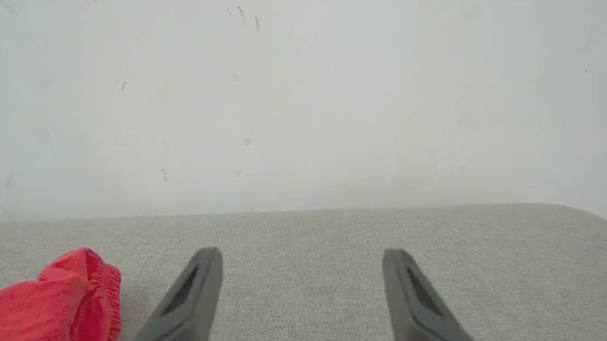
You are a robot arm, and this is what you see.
Let me know the depth of the point at (260, 288). In mm, please. -> 324 mm.
I'd like the distance from the camera to the point at (298, 92). In mm, please. -> The point at (298, 92) sits about 554 mm away.
is the point at (2, 134) nearer to camera compared to the point at (538, 266) -> No
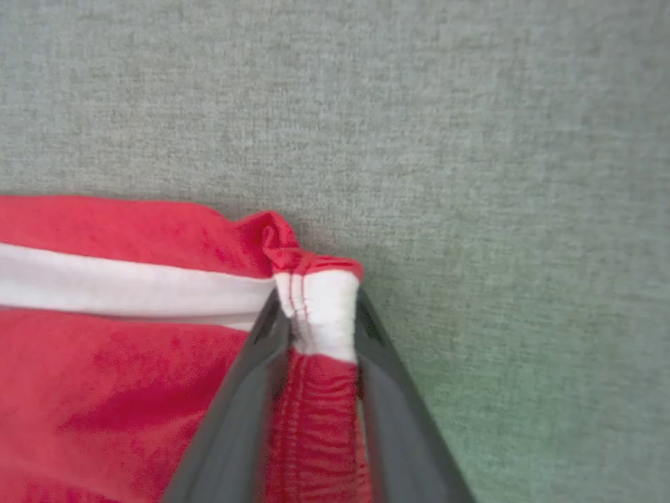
Let me know the depth of the point at (651, 334). In mm, please. -> 87 mm.
I'd like the distance from the camera to the point at (652, 121). In mm, please. -> The point at (652, 121) sits about 82 mm away.
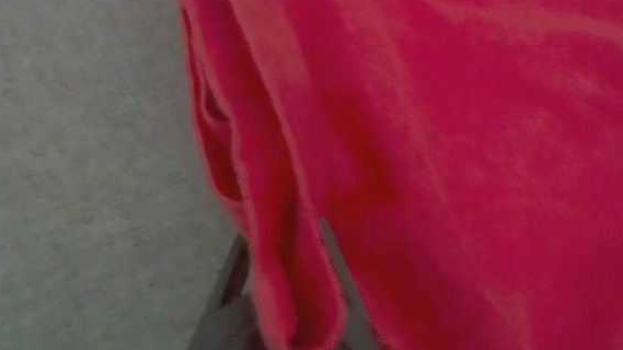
Let me know the depth of the point at (611, 229). In mm, please. -> 162 mm.
I'd like the distance from the camera to the point at (18, 188). In mm, please. -> The point at (18, 188) sits about 123 mm away.
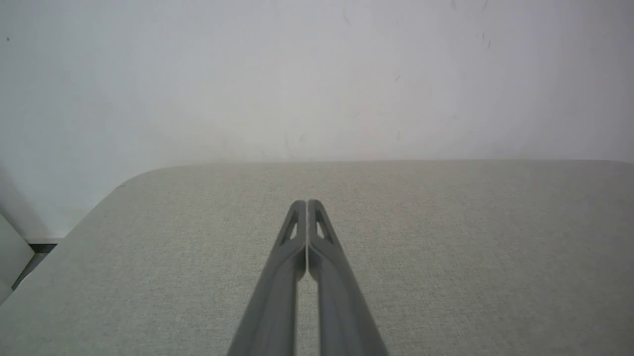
Let me know the depth of the point at (355, 90). In mm, please. -> 519 mm.
I'd like the distance from the camera to the point at (474, 338). In mm, please. -> The point at (474, 338) sits about 174 mm away.
